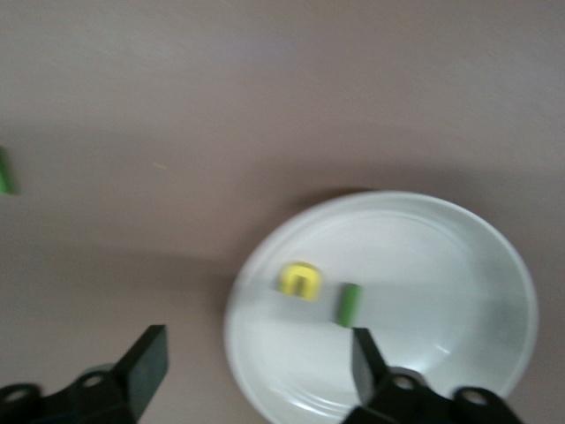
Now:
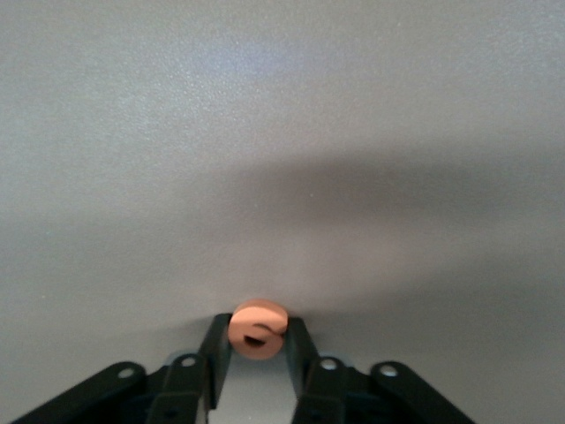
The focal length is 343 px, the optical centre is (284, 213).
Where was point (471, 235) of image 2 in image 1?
[34, 273]
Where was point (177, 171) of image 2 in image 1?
out of view
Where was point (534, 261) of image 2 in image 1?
[70, 295]
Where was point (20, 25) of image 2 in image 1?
out of view
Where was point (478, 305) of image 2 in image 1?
[40, 312]
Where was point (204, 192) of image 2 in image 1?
out of view
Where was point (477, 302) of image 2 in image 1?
[39, 310]
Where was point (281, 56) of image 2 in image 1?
out of view
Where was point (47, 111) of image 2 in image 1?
out of view
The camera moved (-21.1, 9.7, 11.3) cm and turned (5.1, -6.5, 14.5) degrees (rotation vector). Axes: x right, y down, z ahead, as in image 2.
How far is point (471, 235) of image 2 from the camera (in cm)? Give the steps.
In image 1: (34, 273)
Lens distortion: small
Corrected for the turn = (34, 273) rotated by (-5.1, 6.5, -14.5) degrees = (108, 353)
Shift in x = 108 - 471 = -363 px
Pixels from centre = 108 - 284 = -176 px
Depth = (focal length × move right - pixels from centre × move ahead) / shift = (343 × (-21.1) - (-176) × 11.3) / (-363) = (-7237.3 - (-1988.8)) / (-363) = -5248.5 / (-363) = 14.5 cm
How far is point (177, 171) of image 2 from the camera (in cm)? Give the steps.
In image 1: out of view, so can't triangulate
Depth ≈ 14.5 cm
